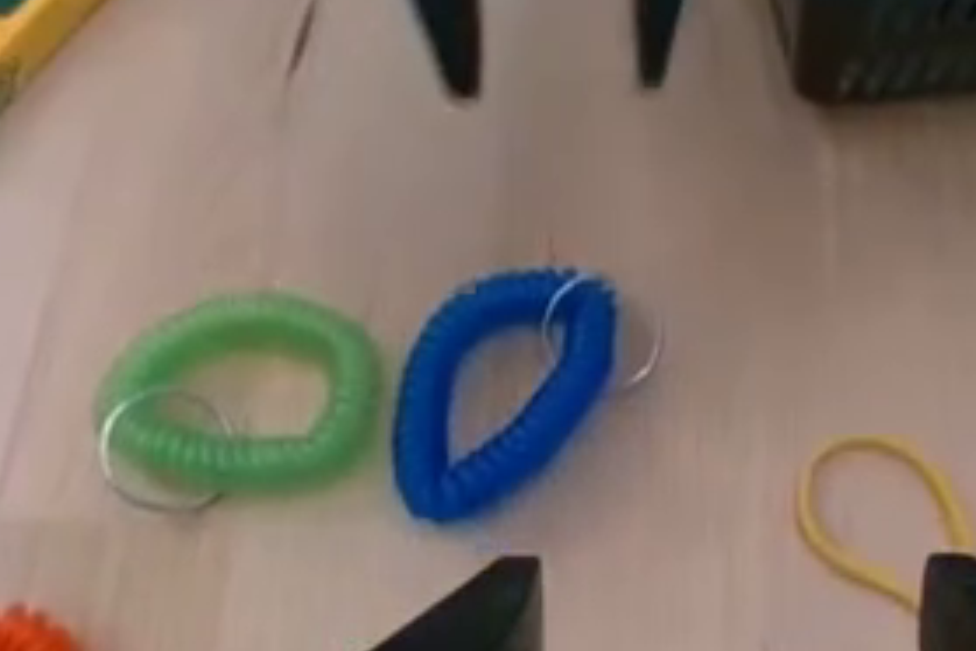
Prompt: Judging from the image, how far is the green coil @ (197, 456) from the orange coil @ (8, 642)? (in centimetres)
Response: 4.5cm

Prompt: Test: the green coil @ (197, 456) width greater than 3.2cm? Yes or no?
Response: yes

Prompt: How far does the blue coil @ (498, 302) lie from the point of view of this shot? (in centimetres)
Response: 23.2cm

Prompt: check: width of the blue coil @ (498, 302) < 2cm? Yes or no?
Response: no

